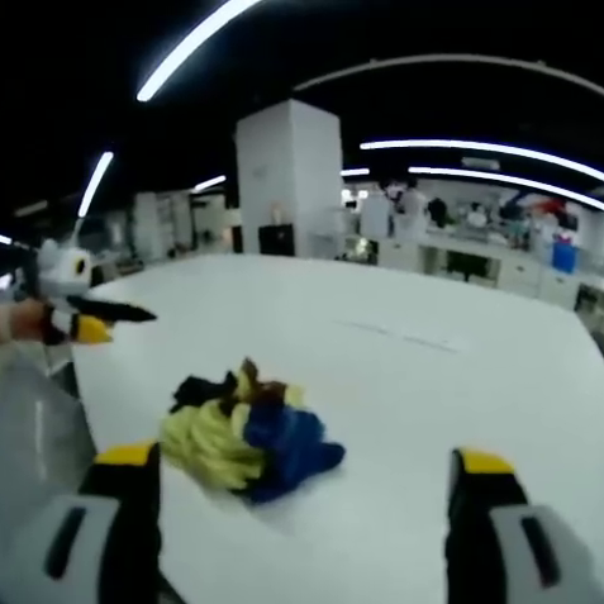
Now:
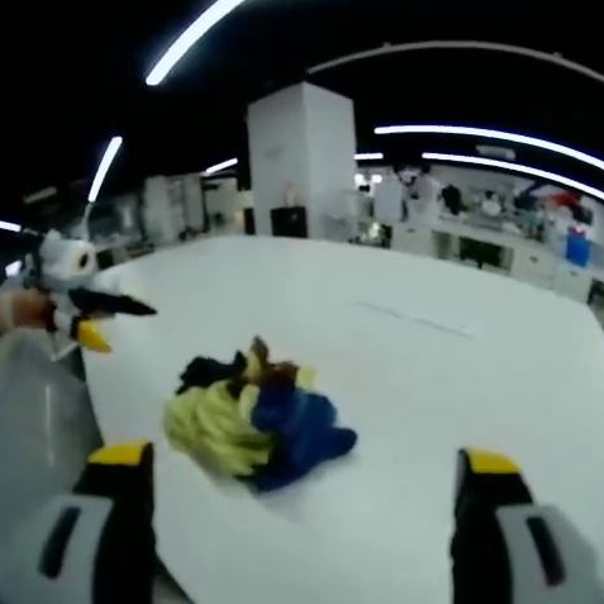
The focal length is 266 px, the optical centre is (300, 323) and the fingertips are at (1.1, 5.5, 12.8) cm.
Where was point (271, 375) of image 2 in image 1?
[261, 394]
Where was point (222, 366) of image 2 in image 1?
[213, 385]
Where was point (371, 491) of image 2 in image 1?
[360, 503]
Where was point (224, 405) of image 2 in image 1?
[217, 424]
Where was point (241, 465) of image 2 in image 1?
[234, 479]
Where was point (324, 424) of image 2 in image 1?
[313, 440]
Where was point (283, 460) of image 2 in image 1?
[274, 476]
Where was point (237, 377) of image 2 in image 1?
[228, 397]
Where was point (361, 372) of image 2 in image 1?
[348, 389]
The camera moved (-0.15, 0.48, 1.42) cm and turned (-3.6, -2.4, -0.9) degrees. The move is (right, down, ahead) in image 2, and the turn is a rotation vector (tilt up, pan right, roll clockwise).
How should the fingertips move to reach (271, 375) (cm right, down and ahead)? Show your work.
In image 1: (261, 394)
Lens distortion: small
Corrected for the turn = (261, 394) rotated by (3.6, 2.4, 0.9) degrees = (272, 376)
Parallax in x = 272 - 271 = 1 px, too small to triangulate
Depth ~ 26.8 cm
Right of the camera ~ -2.9 cm
Down from the camera ~ 5.4 cm
From the fingertips = (right, down, depth) - fingertips = (-2.9, 5.4, 26.8) - (1.1, 5.5, 12.8) = (-4.0, -0.1, 14.0) cm
Is that point where the fingertips would close? no
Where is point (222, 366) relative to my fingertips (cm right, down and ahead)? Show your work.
In image 1: (213, 385)
Lens distortion: small
Corrected for the turn = (213, 385) rotated by (3.6, 2.4, 0.9) degrees = (225, 366)
Parallax in x = 225 - 222 = 3 px, too small to triangulate
Depth ~ 32.6 cm
Right of the camera ~ -9.9 cm
Down from the camera ~ 5.5 cm
From the fingertips = (right, down, depth) - fingertips = (-9.9, 5.5, 32.6) - (1.1, 5.5, 12.8) = (-11.0, 0.0, 19.8) cm
Is that point where the fingertips would close? no
